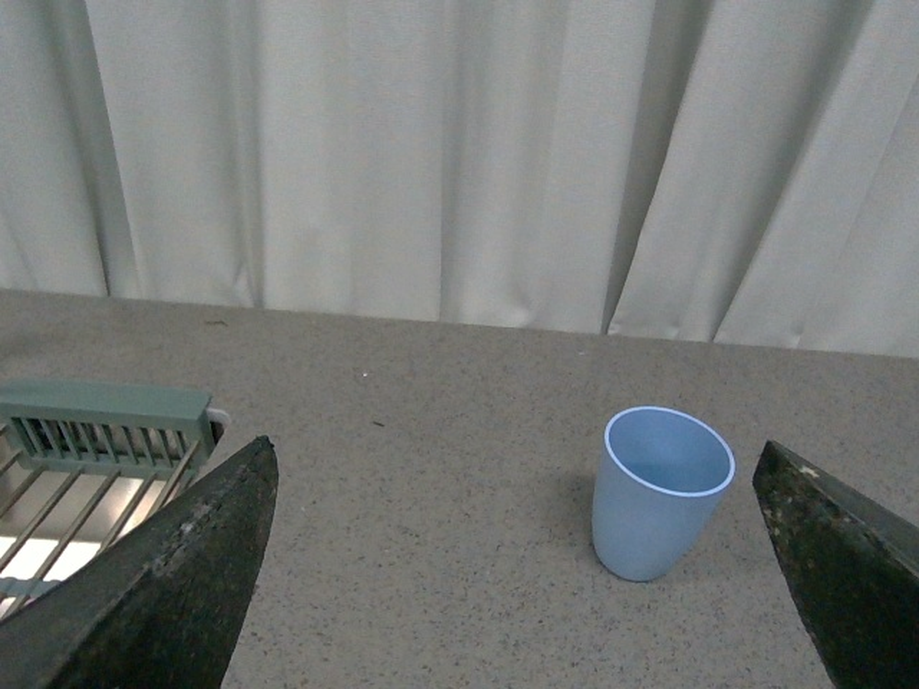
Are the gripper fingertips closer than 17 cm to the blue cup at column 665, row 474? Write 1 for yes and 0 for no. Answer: 0
